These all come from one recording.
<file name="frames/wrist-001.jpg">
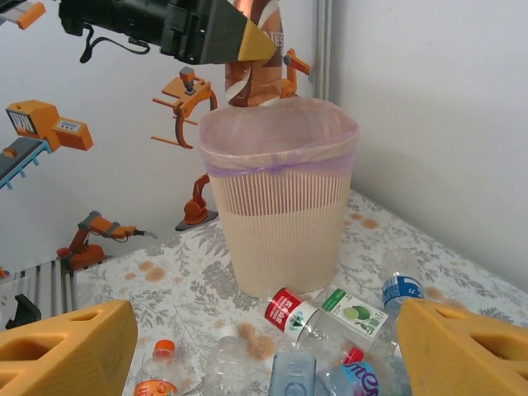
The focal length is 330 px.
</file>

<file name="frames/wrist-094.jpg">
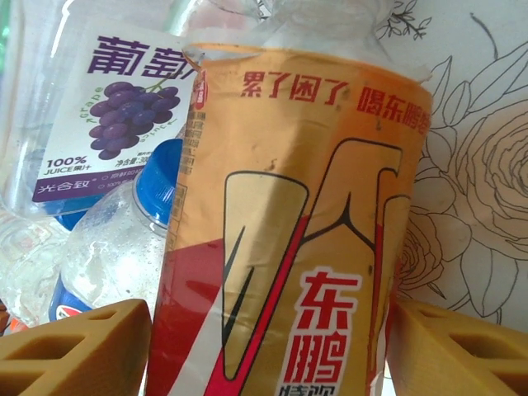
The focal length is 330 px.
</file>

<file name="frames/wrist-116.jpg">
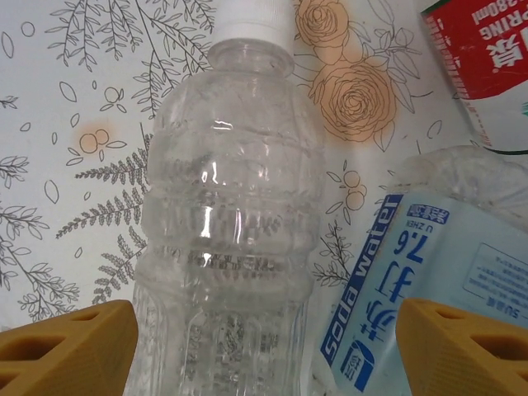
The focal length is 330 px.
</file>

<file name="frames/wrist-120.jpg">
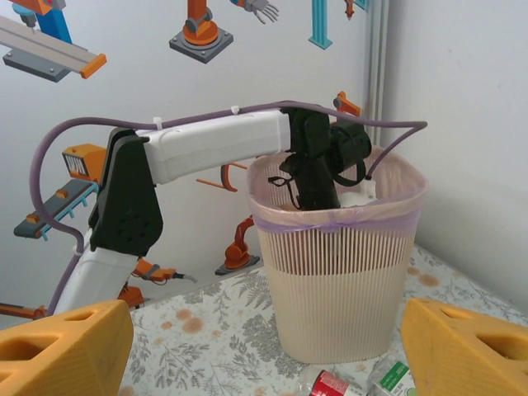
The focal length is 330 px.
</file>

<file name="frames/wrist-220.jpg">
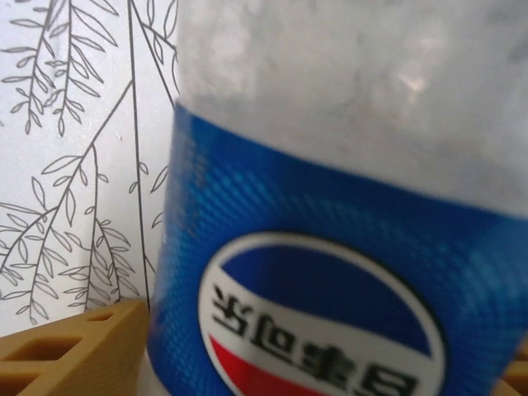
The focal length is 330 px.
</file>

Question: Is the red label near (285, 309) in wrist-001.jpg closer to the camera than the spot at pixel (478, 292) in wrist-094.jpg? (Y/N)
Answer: N.

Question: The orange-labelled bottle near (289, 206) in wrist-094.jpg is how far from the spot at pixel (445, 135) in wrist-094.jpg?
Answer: 5.4 cm.

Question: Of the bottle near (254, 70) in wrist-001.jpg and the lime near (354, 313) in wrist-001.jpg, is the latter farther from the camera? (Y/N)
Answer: Y.

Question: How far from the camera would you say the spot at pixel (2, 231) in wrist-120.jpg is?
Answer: 60.2 cm.

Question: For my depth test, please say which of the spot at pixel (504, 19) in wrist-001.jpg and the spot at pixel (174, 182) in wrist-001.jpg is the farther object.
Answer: The spot at pixel (174, 182) in wrist-001.jpg.

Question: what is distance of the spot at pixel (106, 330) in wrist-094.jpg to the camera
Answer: 7.3 cm.

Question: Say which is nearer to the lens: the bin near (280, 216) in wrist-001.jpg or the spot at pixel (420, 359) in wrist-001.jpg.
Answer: The spot at pixel (420, 359) in wrist-001.jpg.

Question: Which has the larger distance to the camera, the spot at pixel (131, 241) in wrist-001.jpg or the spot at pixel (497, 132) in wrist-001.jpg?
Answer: The spot at pixel (131, 241) in wrist-001.jpg.

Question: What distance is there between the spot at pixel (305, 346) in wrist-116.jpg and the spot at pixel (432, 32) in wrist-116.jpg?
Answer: 14.9 cm.

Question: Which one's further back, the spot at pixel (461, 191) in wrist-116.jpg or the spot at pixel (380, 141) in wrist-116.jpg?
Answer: The spot at pixel (380, 141) in wrist-116.jpg.

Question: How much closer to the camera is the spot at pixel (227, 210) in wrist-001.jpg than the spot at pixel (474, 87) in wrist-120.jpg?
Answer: 12.3 cm.

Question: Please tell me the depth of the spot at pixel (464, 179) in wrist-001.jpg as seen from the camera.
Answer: 66.1 cm.

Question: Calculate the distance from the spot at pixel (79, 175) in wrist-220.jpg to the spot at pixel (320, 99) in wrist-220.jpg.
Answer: 6.1 cm.

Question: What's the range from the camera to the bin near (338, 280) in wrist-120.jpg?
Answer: 43.7 cm.

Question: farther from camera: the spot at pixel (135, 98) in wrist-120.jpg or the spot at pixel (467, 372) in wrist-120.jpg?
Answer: The spot at pixel (135, 98) in wrist-120.jpg.

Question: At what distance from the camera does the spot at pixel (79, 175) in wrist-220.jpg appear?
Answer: 7.9 cm.

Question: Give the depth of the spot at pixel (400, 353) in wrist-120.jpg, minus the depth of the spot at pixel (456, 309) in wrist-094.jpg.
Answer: 44.5 cm.

